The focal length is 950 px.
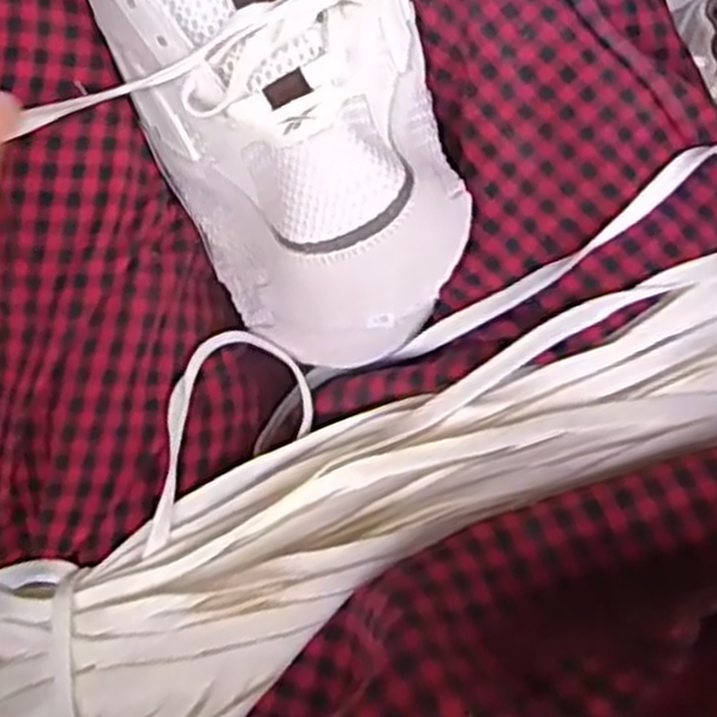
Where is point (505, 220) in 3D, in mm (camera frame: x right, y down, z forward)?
(55, -53, 358)

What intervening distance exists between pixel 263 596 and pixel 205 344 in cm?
9.6

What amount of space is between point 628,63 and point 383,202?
111 millimetres

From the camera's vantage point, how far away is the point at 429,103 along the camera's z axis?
1.179 ft

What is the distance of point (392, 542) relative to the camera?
1.079ft

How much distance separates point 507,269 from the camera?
362 mm

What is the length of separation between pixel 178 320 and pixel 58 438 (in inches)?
2.43

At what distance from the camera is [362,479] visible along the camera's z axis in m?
0.35

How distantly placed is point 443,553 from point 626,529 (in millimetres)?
58

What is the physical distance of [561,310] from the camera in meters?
0.36

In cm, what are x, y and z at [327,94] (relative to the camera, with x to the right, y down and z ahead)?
(-1.1, -9.1, 31.6)

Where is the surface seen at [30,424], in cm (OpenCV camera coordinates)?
(-12.1, 2.3, 35.1)

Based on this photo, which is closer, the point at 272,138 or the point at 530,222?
the point at 272,138

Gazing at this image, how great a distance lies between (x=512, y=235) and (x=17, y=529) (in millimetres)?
217

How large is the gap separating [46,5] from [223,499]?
19.4 cm

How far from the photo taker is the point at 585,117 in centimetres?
34.6

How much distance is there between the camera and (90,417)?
1.152 ft

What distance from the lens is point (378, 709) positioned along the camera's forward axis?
262 mm

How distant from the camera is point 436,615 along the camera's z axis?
11.30 inches
